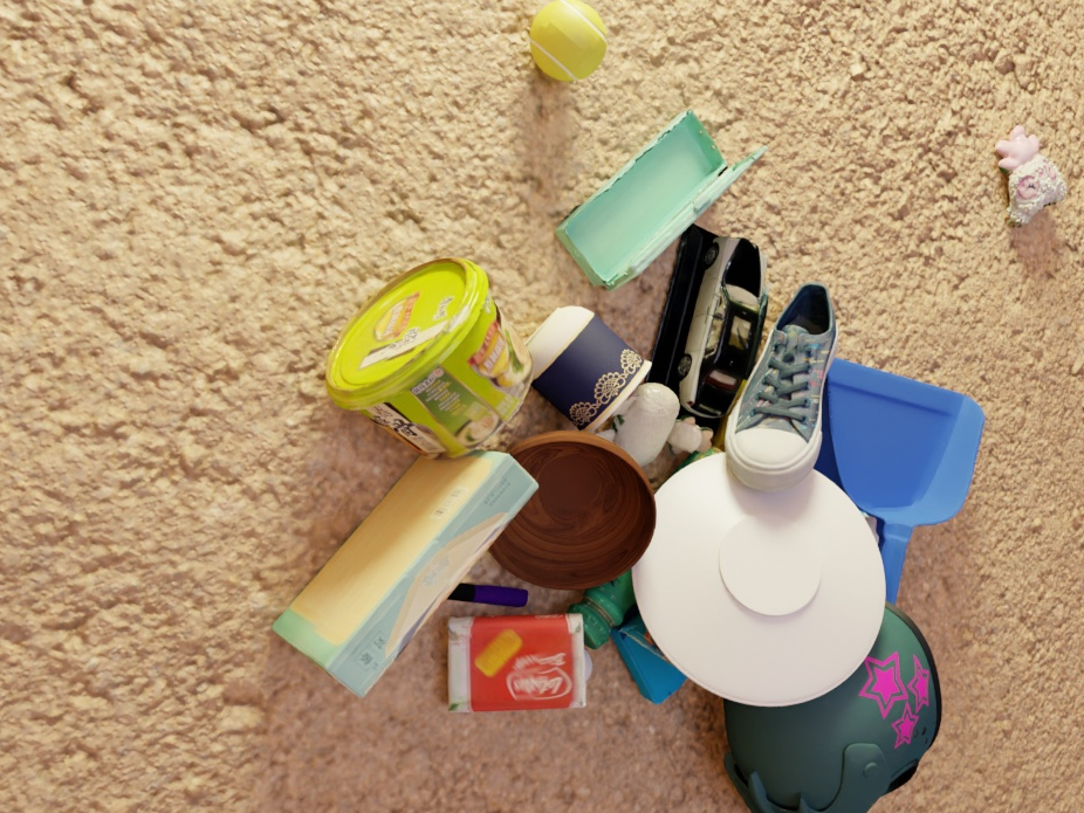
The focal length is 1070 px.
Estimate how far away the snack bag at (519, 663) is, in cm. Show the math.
Endpoints: (447, 665), (590, 665)
Physical size: about 11.8 cm
Size in pixels = 590 - 447 = 143 px
Distance from the camera = focal length * physical size / size in pixels = 1070 * 11.8 / 143 = 88.3 cm
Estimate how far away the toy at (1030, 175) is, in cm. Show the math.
Endpoints: (998, 141), (1043, 208)
Physical size: about 9.5 cm
Size in pixels = sqrt((1043 - 998)^2 + (208 - 141)^2) = 81 px
Distance from the camera = focal length * physical size / size in pixels = 1070 * 9.5 / 81 = 125.5 cm
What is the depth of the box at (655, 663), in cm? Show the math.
Endpoints: (643, 698), (874, 518)
Physical size: about 27.1 cm
Size in pixels = sqrt((874 - 643)^2 + (698 - 518)^2) = 293 px
Distance from the camera = focal length * physical size / size in pixels = 1070 * 27.1 / 293 = 99.0 cm
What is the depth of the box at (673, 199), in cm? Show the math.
Endpoints: (613, 289), (763, 147)
Physical size: about 18.3 cm
Size in pixels = sqrt((763 - 613)^2 + (289 - 147)^2) = 207 px
Distance from the camera = focal length * physical size / size in pixels = 1070 * 18.3 / 207 = 94.6 cm
